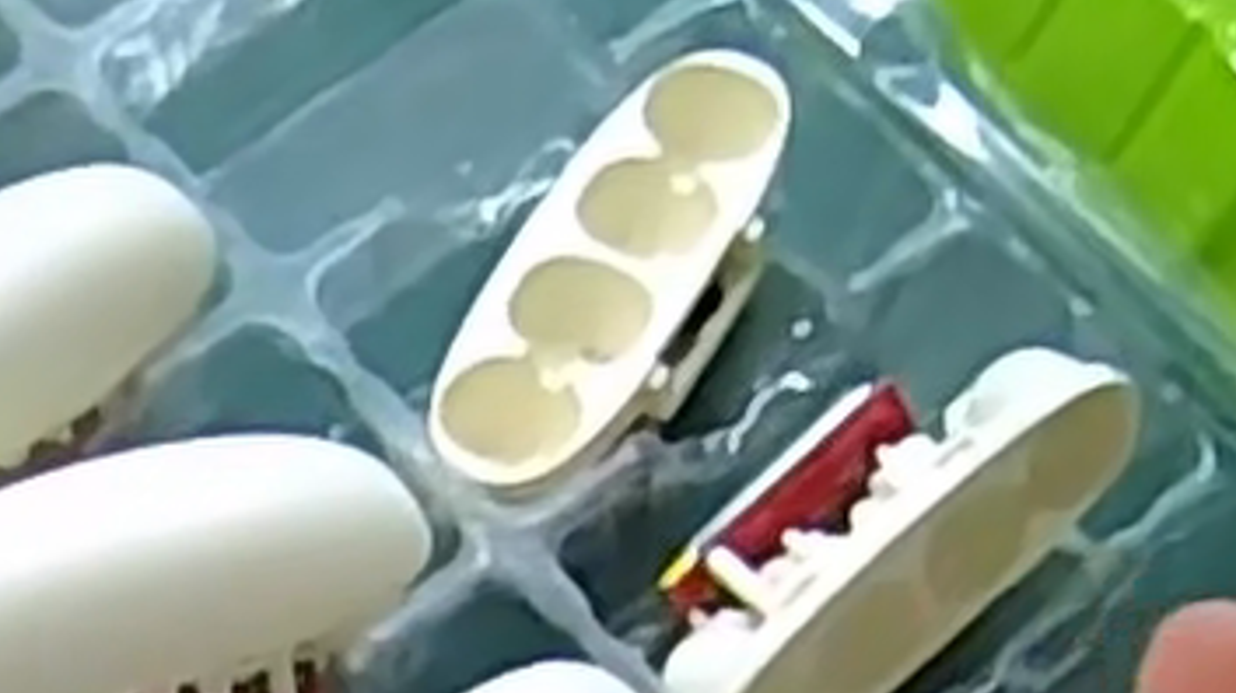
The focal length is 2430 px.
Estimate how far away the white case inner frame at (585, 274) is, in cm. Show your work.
Opposite edges: (769, 65), (484, 493)
True size ≈ 6.2 cm
Apparent size = √((769 − 484)² + (493 − 65)²) = 514 px
Depth = focal length × true size / apparent size = 2430 × 6.2 / 514 = 29.3 cm
